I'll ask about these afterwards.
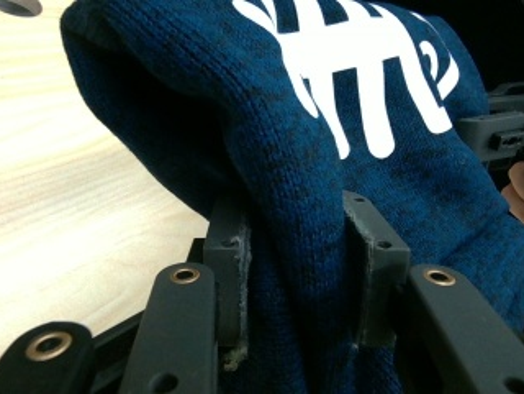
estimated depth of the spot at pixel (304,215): 82 mm
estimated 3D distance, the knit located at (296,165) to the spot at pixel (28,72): 305 mm
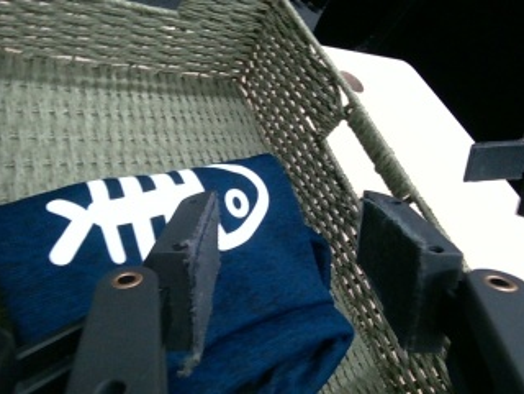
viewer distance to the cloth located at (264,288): 220 mm
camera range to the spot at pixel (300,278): 242 mm
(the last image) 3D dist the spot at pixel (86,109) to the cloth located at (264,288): 216 mm
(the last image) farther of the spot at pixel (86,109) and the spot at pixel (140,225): The spot at pixel (86,109)
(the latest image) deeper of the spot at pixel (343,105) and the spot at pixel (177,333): The spot at pixel (343,105)
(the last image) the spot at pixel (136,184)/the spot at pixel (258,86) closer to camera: The spot at pixel (136,184)
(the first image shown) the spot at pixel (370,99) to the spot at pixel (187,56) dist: 102 mm
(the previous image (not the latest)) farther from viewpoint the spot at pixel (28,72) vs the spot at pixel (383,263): The spot at pixel (28,72)
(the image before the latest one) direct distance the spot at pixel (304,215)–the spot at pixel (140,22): 55 mm
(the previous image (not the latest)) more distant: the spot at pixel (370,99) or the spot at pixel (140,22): The spot at pixel (370,99)
